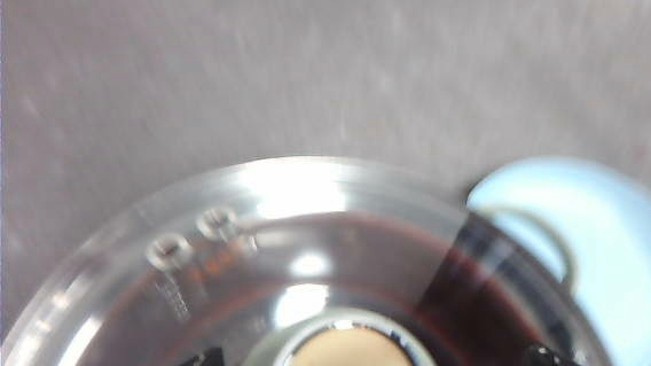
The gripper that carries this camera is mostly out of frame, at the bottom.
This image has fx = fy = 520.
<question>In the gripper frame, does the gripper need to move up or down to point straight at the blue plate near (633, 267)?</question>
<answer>down</answer>
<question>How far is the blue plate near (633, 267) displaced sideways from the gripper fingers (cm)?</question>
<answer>20.8 right</answer>
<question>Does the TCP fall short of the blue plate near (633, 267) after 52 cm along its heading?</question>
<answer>No</answer>
